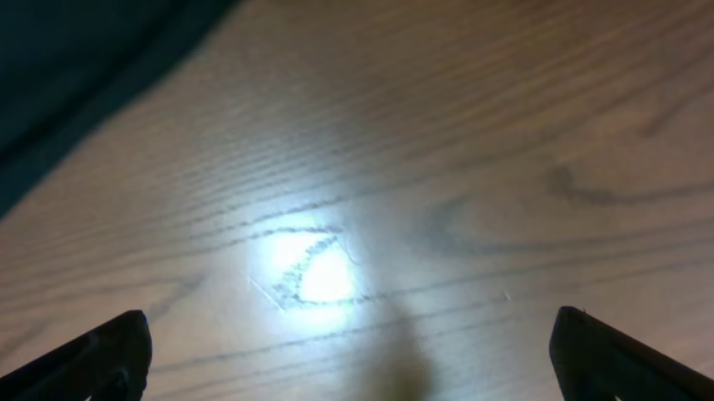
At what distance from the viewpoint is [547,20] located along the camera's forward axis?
19.7 cm

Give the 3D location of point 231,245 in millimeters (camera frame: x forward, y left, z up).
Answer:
(237, 73, -26)

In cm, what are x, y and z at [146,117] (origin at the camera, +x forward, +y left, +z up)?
(20.7, 10.9, 4.3)

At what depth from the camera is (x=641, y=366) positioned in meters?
0.070

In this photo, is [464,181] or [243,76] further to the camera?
[464,181]

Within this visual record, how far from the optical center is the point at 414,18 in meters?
0.195

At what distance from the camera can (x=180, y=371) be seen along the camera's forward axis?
270mm

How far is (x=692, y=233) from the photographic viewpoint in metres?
0.244

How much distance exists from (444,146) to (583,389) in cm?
15.1

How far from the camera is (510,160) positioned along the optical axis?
223mm

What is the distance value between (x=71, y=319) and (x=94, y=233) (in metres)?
0.067

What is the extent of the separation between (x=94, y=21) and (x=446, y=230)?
211mm

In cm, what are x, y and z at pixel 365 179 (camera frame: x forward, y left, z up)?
(22.4, -0.4, 1.2)

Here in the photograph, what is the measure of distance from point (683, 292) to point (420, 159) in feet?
0.628

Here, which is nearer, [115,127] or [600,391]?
[600,391]

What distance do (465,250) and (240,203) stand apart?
0.437ft

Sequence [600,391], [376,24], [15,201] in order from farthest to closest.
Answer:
1. [15,201]
2. [376,24]
3. [600,391]

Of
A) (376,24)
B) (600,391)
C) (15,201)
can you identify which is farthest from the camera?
(15,201)

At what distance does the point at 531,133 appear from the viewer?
218 millimetres

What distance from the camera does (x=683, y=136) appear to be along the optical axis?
0.727ft

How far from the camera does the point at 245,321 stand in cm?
25.6

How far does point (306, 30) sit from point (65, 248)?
18.7 cm
